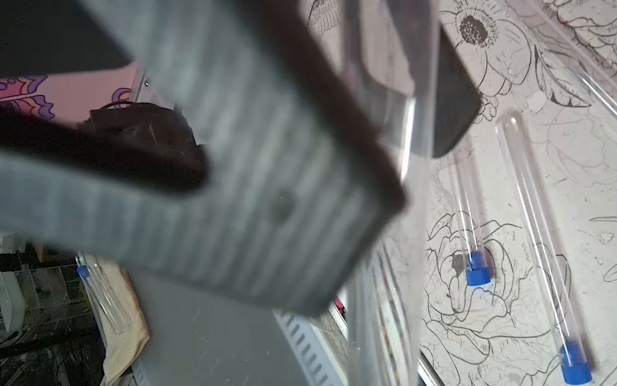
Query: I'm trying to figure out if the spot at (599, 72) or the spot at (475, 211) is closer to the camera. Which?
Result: spot at (599, 72)
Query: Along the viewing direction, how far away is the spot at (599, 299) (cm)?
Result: 19.4
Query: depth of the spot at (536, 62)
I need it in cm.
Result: 22.3
